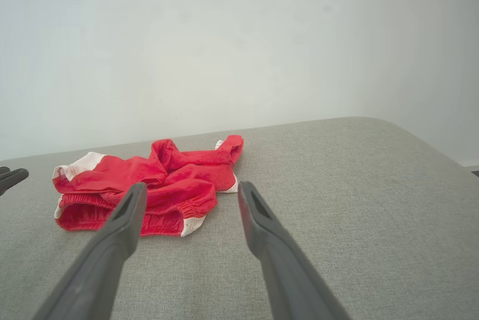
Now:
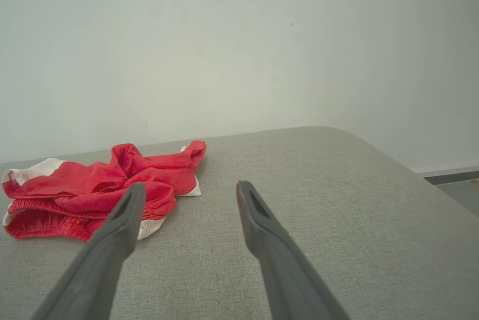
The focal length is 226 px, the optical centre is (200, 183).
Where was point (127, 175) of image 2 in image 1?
[167, 171]
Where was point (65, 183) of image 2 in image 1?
[108, 177]
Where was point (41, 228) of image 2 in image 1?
[88, 221]
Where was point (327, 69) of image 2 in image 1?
[371, 54]
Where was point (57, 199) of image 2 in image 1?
[103, 195]
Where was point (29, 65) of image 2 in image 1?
[64, 59]
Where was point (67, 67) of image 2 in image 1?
[101, 60]
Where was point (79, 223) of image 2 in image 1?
hidden
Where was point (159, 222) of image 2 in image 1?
[201, 219]
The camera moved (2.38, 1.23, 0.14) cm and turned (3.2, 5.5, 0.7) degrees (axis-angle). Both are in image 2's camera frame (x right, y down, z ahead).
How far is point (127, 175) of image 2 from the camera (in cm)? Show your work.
Match in image 1: (167, 171)
Lens distortion: small
Without the rotation = (167, 171) rotated by (-3.2, -5.5, -0.7) degrees = (144, 184)
Disparity in x = 144 - 127 = 17 px
Pixels from centre = 144 - 200 = -56 px
Depth = (focal length · move right - pixels from centre · move ahead) / disparity = (226 · 2.38 - (-56) · 0.14) / 17 = (537.88 - (-7.84)) / 17 = 545.72 / 17 = 32.1 cm
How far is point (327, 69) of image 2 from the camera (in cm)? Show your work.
Match in image 1: (371, 54)
Lens distortion: too large to triangulate
Depth ≈ 57.8 cm
